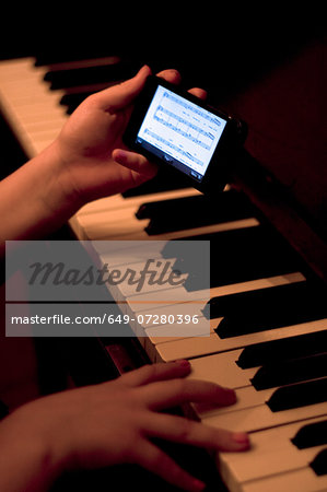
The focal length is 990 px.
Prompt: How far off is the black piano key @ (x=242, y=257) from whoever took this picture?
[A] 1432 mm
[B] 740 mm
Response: [B]

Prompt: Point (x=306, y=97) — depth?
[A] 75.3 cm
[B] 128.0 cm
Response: [A]

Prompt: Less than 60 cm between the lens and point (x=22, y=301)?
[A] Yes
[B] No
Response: [B]

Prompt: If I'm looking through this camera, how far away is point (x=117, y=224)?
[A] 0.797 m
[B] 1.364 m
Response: [A]

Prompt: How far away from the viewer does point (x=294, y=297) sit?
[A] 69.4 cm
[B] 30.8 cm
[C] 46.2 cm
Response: [A]

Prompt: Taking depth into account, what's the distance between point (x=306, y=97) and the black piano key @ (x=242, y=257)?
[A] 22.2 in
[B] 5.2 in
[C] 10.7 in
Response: [B]

